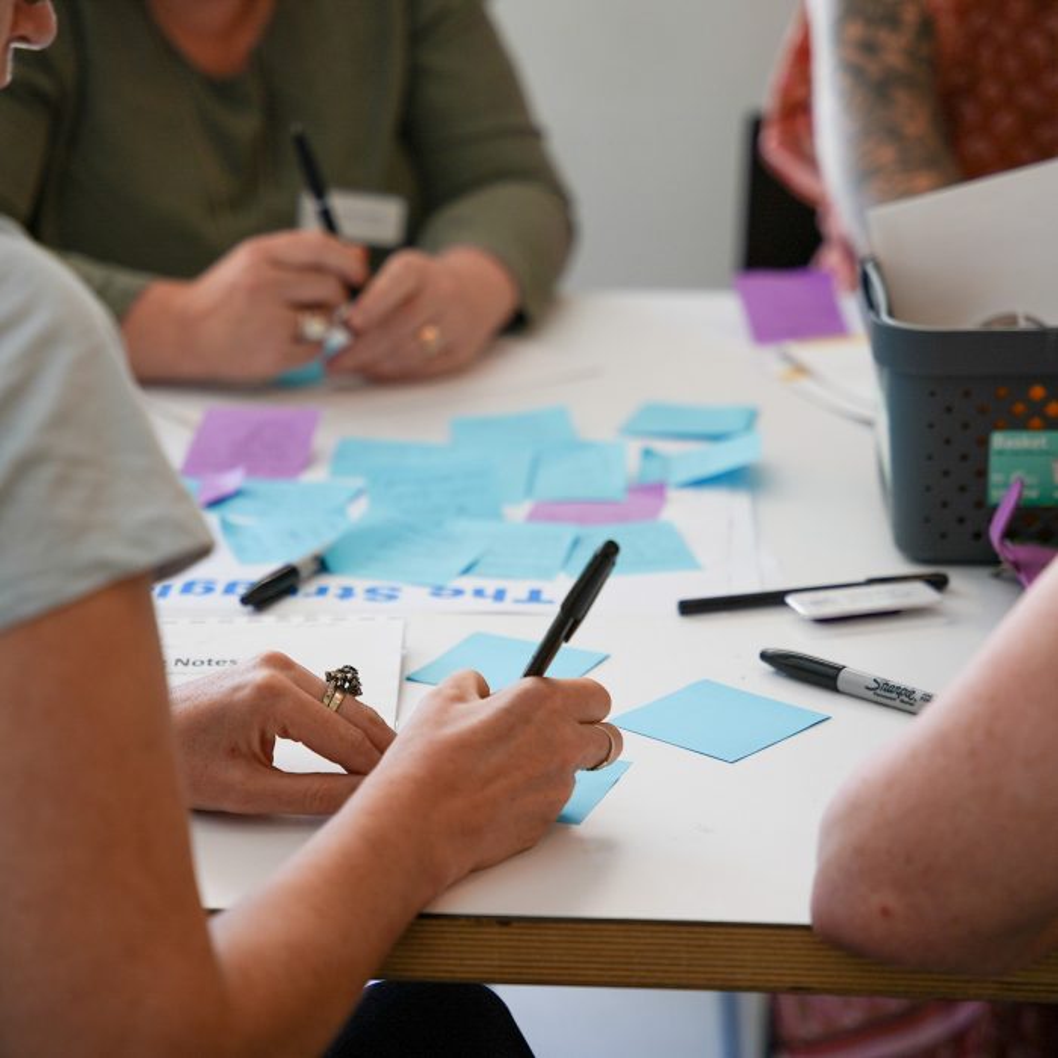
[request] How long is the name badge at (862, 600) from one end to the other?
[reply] 8.0 cm
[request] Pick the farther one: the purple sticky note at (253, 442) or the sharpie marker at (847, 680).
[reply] The purple sticky note
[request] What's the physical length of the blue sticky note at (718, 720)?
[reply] 10.3 cm
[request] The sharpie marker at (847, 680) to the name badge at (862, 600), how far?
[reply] 10.1 cm
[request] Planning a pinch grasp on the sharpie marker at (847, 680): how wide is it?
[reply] 1.2 cm
